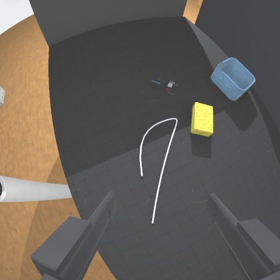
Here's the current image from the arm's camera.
(1) The sponge, left of the hand or right of it?
Solution: Right.
(2) How far is the sponge from the tool's pointing line, up or down, in the wrist camera image?
Solution: 0.112 m up.
(3) How far is the sponge beyond where the jaws currently end, along the gripper axis?
Solution: 0.247 m.
